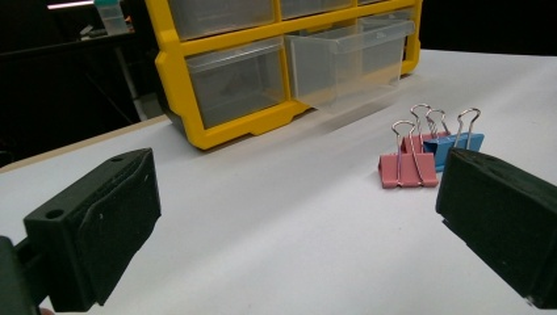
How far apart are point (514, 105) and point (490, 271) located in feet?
0.89

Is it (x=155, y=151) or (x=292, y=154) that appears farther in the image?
(x=155, y=151)

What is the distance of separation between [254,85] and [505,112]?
11.50 inches

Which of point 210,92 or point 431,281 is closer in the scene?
point 431,281

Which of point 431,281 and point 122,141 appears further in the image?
point 122,141

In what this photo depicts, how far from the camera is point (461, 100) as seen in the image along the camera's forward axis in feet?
1.21

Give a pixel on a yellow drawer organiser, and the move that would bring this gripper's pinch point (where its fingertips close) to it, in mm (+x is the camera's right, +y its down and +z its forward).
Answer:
(171,72), offset (-113, -84, 161)

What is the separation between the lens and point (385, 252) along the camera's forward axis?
178mm

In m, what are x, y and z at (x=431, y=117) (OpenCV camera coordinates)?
(0.180, -0.047, 0.334)

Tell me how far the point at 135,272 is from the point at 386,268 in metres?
0.16

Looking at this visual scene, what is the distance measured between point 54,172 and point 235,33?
10.31 inches

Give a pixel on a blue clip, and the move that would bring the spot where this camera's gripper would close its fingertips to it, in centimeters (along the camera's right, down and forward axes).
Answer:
(461, 139), offset (14.1, -1.7, 12.2)

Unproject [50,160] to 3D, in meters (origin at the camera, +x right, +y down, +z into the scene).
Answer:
(-0.288, 0.004, 0.357)

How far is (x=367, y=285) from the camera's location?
0.16 metres

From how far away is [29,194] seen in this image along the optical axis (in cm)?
29.1

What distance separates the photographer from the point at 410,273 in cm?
16.4

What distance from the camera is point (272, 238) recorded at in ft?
0.66

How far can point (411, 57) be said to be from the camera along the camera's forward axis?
0.47 metres

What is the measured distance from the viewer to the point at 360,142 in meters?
0.30
